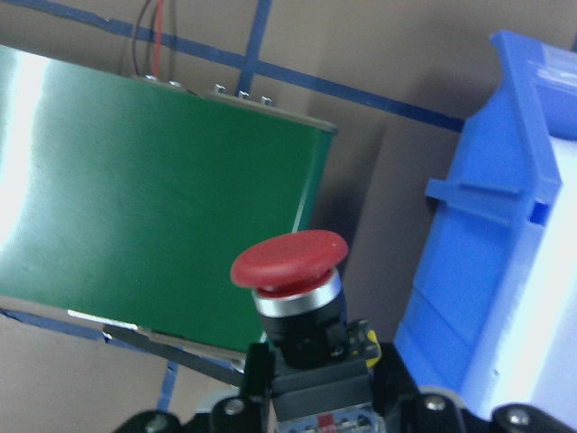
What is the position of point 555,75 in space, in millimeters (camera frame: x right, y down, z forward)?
(164, -86, 259)

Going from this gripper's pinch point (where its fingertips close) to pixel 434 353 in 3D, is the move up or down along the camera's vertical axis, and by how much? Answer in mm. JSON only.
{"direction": "down", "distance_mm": 28}

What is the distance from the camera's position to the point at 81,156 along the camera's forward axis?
0.243 meters

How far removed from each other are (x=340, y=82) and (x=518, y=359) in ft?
0.847

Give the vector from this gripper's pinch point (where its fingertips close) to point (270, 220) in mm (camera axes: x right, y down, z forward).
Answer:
(-25, -56, 91)

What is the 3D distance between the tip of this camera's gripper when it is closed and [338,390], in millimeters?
21

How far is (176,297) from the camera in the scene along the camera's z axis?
25.5 centimetres

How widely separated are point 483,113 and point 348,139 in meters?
0.094

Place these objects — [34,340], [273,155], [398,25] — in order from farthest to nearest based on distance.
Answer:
[34,340] > [398,25] > [273,155]

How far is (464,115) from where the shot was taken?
1.027ft

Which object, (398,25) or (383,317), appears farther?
(383,317)

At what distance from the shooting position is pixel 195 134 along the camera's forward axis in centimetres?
24.3

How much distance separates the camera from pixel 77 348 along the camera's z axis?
0.334 metres

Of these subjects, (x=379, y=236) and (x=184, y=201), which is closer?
(x=184, y=201)

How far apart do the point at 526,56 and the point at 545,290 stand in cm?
17.6

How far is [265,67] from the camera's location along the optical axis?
30.4cm

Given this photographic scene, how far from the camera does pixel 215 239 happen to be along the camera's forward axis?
251 millimetres

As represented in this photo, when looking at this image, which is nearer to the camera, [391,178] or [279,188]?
[279,188]

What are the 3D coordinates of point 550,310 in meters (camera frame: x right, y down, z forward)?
(0.200, 0.076, 0.324)

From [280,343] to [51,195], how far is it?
183mm

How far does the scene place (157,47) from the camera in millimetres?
300

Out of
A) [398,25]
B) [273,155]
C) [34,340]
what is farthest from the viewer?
[34,340]

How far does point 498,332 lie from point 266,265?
13.6 centimetres

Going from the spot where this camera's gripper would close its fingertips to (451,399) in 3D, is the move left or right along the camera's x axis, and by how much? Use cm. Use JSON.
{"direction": "right", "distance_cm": 3.2}

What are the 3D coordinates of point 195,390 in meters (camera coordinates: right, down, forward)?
(-0.081, 0.145, 0.341)

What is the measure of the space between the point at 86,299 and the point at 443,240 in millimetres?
239

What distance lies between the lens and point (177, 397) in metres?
0.342
